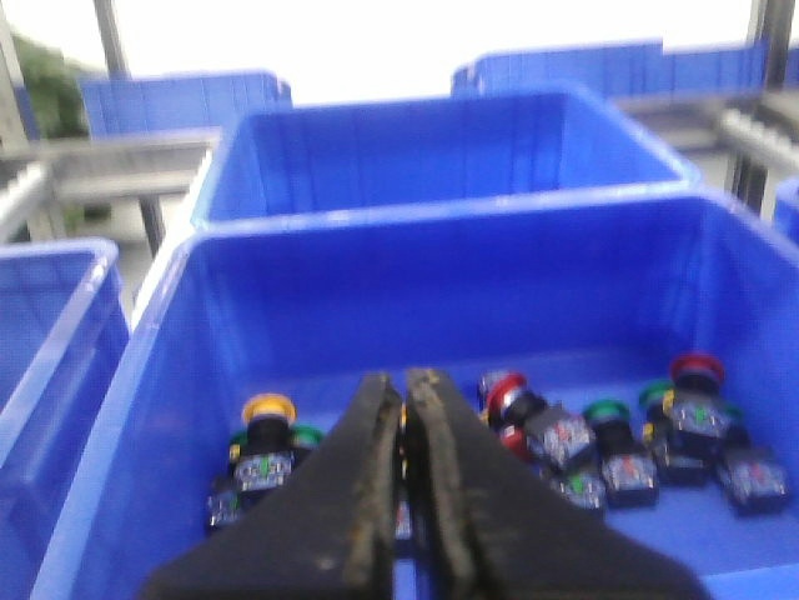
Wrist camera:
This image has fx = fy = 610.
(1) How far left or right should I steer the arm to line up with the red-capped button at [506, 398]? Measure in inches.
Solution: 3.3 inches right
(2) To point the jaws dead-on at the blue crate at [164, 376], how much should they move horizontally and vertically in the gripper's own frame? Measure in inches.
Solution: 5.4 inches left, 4.5 inches down
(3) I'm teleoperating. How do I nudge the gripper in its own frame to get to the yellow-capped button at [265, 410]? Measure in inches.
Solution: 3.7 inches left, 6.9 inches down, 11.2 inches forward
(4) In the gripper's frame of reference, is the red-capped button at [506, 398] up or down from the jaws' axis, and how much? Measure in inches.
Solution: 6.9 inches down
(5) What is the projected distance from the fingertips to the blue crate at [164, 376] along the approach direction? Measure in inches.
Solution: 9.0 inches
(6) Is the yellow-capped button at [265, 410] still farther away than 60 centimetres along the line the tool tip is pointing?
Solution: no
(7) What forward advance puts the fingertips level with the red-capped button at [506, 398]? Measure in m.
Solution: 0.298 metres
